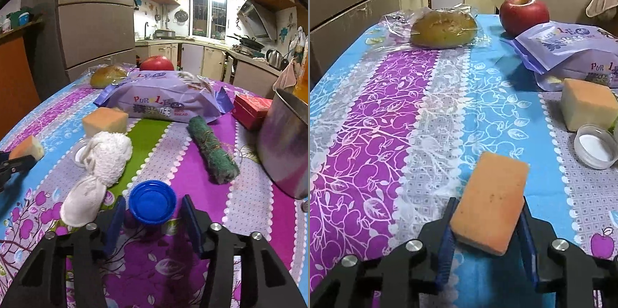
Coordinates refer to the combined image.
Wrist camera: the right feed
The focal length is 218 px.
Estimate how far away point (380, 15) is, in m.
0.638
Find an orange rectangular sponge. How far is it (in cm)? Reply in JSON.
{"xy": [490, 206], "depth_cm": 9.9}
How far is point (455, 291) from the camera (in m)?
0.098
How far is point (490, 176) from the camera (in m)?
0.109
